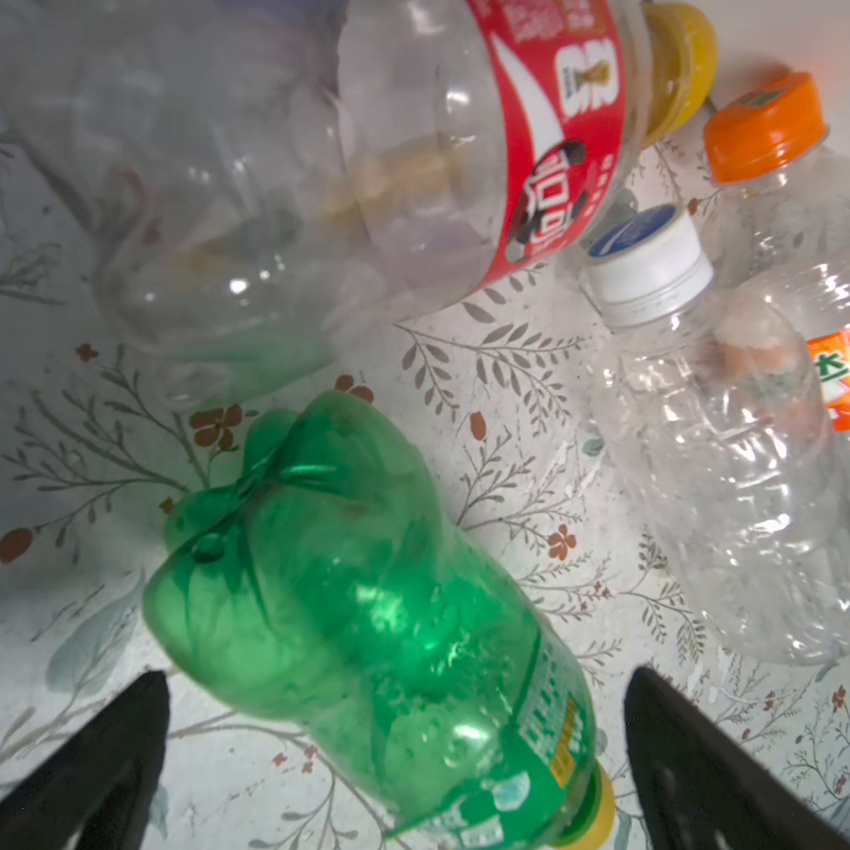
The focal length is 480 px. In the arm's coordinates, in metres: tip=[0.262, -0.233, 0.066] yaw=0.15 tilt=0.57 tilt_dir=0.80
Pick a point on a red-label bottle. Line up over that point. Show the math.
Red-label bottle: pixel (449, 161)
Going straight down, the gripper lands at: (390, 701)
Offset right in the picture ~ 0.008 m
Offset up in the picture ~ 0.094 m
Picture right, in the arm's axes = (cos(yaw), sin(yaw)) = (cos(0.15), sin(0.15)) = (0.989, 0.149)
Picture up, in the arm's axes = (-sin(yaw), cos(yaw)) = (-0.149, 0.989)
Move = offset right * picture right + offset up * picture up = 0.008 * (0.989, 0.149) + 0.094 * (-0.149, 0.989) = (-0.006, 0.094) m
Goal = tip + move = (0.262, -0.233) + (-0.006, 0.094) = (0.256, -0.139) m
Length of the move = sqrt((-0.006)**2 + 0.094**2) = 0.094 m
Lined up before moving (within 0.02 m)? 0.094 >= 0.02, so no
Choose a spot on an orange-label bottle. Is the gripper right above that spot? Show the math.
Orange-label bottle: pixel (831, 309)
Going straight down, the gripper lands at: (390, 701)
Offset right in the picture ~ 0.163 m
Offset up in the picture ~ 0.079 m
Picture right, in the arm's axes = (cos(yaw), sin(yaw)) = (cos(0.15), sin(0.15)) = (0.989, 0.149)
Picture up, in the arm's axes = (-sin(yaw), cos(yaw)) = (-0.149, 0.989)
Move = offset right * picture right + offset up * picture up = 0.163 * (0.989, 0.149) + 0.079 * (-0.149, 0.989) = (0.149, 0.102) m
Goal = tip + move = (0.262, -0.233) + (0.149, 0.102) = (0.411, -0.131) m
Length of the move = sqrt(0.149**2 + 0.102**2) = 0.181 m
Lined up (within 0.02 m)? 0.181 >= 0.02, so no
